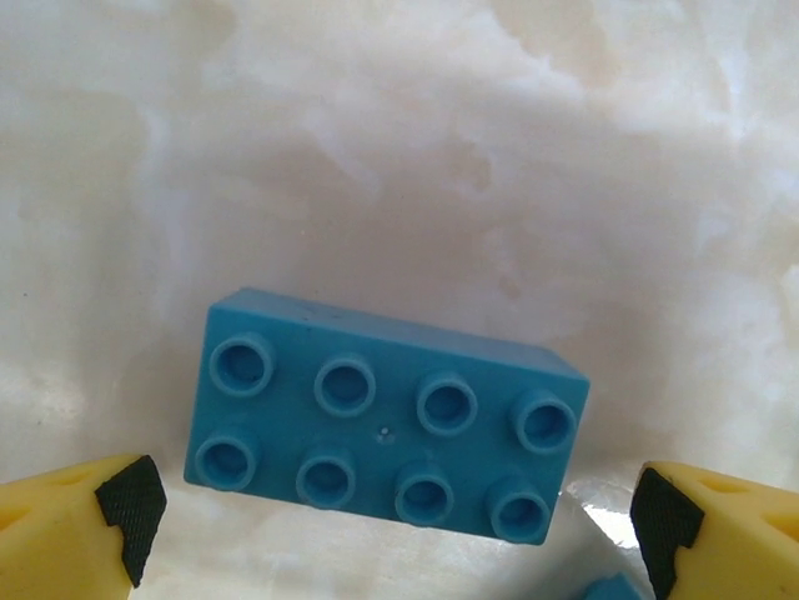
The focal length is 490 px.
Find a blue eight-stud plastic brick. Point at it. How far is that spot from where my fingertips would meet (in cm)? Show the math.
Where the fingertips would meet: pixel (395, 483), depth ≈ 9.4 cm
Blue eight-stud plastic brick: pixel (328, 406), depth ≈ 7.8 cm
Ahead = object depth - fingertip depth = 7.8 - 9.4 = -1.6 cm
Right of the fingertips ≈ -1.1 cm
Down from the fingertips ≈ -1.8 cm
Distance = sqrt(ahead^2 + right^2 + down^2) = sqrt((-1.6)^2 + (-1.1)^2 + (-1.8)^2) = 2.6 cm
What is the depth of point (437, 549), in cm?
10.6
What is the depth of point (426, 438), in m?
0.083
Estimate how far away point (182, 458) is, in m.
0.101
